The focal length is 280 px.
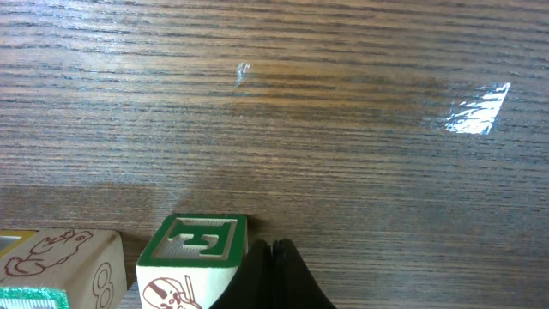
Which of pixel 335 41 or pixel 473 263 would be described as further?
pixel 473 263

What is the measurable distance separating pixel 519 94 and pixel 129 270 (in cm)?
15.9

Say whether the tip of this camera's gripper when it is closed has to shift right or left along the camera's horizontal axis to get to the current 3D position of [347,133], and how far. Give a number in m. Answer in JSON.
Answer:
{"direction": "right", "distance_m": 0.026}

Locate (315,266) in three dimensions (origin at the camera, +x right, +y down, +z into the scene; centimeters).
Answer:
(1.6, 4.5, 11.3)

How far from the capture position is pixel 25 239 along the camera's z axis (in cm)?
10.0

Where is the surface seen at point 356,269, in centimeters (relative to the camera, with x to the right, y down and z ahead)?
(3.3, 4.7, 11.3)

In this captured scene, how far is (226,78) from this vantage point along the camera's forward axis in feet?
0.300

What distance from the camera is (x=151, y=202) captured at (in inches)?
4.07

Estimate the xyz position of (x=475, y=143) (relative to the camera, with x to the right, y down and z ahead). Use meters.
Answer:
(0.072, -0.004, 0.099)

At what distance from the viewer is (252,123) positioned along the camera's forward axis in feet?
0.314

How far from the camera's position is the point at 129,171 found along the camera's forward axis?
0.100m

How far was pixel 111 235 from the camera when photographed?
103 mm

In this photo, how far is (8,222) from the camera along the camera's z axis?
105 mm

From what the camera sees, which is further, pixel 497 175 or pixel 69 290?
pixel 497 175

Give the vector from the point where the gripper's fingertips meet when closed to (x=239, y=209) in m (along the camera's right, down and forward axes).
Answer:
(-0.013, -0.014, 0.010)

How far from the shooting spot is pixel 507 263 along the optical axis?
114mm

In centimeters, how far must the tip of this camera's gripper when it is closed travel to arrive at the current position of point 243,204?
2.1

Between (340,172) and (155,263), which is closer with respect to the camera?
(155,263)

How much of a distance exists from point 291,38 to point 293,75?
1.2cm

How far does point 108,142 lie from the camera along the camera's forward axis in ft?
0.317

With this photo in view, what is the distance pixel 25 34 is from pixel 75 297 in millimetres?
83

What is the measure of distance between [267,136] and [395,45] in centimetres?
5.1

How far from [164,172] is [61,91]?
42 millimetres

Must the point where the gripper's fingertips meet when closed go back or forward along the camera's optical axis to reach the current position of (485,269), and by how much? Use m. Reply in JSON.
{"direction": "forward", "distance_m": 0.020}

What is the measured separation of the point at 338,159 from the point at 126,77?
7.7 centimetres
